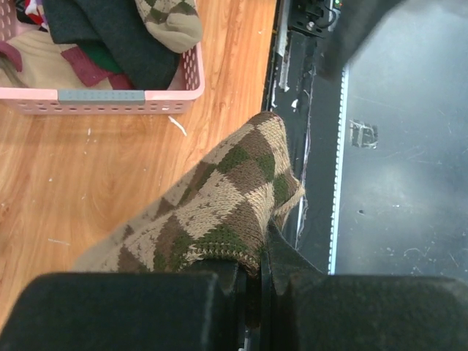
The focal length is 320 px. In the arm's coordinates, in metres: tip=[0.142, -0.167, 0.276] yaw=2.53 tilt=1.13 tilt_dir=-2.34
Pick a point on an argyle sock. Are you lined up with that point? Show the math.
Argyle sock: at (170, 16)
Spot straight below the gripper: (191, 238)
Offset right in the picture ≈ -0.050 m
Offset up in the picture ≈ 0.228 m
Picture right, in the arm's axes = (cos(yaw), sin(yaw)) = (cos(2.53), sin(2.53)) = (-0.819, 0.574)
Picture up, in the arm's axes = (-sin(yaw), cos(yaw)) = (-0.574, -0.819)
Move = offset right × picture right + offset up × picture up = -0.050 × (-0.819, 0.574) + 0.228 × (-0.574, -0.819) = (-0.090, -0.215) m
New position = tip + move = (0.142, -0.167) + (-0.090, -0.215) = (0.052, -0.382) m
Length of the move = √((-0.090)² + (-0.215)²) = 0.233 m
Lined up (within 0.02 m)? 0.233 ≥ 0.02, so no
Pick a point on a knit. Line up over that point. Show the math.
Knit: at (240, 190)
Spot straight below the gripper: (191, 238)
Offset right in the picture ≈ -0.021 m, ignoring height (the point only appears right of the landing spot because of the viewpoint)
Offset up in the picture ≈ 0.004 m
Picture right, in the arm's axes = (cos(yaw), sin(yaw)) = (cos(2.53), sin(2.53)) = (-0.819, 0.574)
Picture up, in the arm's axes = (-sin(yaw), cos(yaw)) = (-0.574, -0.819)
Move = offset right × picture right + offset up × picture up = -0.021 × (-0.819, 0.574) + 0.004 × (-0.574, -0.819) = (0.015, -0.015) m
New position = tip + move = (0.142, -0.167) + (0.015, -0.015) = (0.157, -0.182) m
Length of the move = √(0.015² + (-0.015)²) = 0.021 m
Lined up to begin with (within 0.02 m)? 0.021 ≥ 0.02, so no
